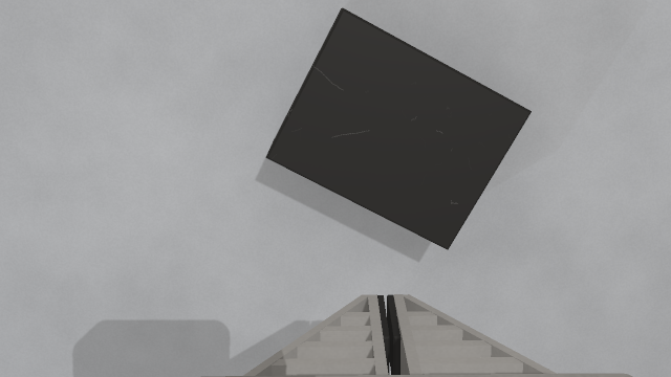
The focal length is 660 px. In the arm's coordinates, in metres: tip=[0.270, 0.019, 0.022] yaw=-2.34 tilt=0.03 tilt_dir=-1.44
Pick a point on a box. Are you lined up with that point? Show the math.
Box: at (396, 130)
Spot straight below the gripper: (365, 206)
Error right in the image ≈ 0.010 m
Error up in the image ≈ 0.036 m
Image right, in the arm's axes = (cos(yaw), sin(yaw)) = (cos(-2.34), sin(-2.34)) = (-0.696, -0.718)
Image up, in the arm's axes = (-sin(yaw), cos(yaw)) = (0.718, -0.696)
Move = error right × image right + error up × image up = 0.010 × (-0.696, -0.718) + 0.036 × (0.718, -0.696) = (0.019, -0.032) m
New position = tip + move = (0.270, 0.019) + (0.019, -0.032) = (0.289, -0.013) m
Length of the move = √(0.019² + (-0.032)²) = 0.037 m
Lined up (within 0.02 m)? 0.037 ≥ 0.02, so no
